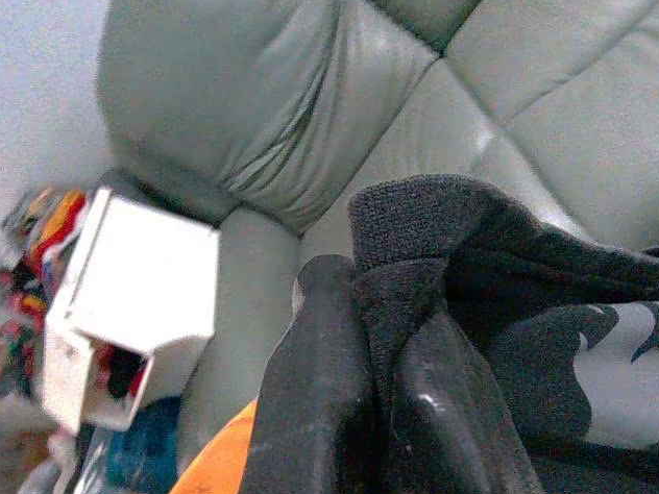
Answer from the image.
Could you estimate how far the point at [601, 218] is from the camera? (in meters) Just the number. 0.41
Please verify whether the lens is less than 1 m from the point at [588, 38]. Yes
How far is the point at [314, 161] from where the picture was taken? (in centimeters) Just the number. 85
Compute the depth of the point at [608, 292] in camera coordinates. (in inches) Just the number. 4
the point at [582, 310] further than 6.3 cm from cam Yes
